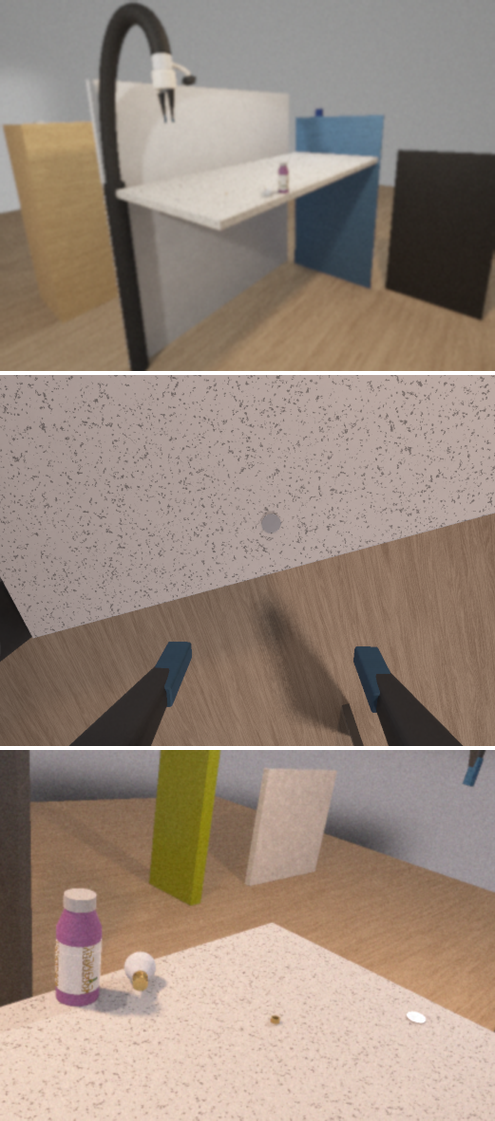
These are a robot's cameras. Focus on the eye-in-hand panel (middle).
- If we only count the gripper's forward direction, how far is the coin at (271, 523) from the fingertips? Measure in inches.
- 10.3 inches
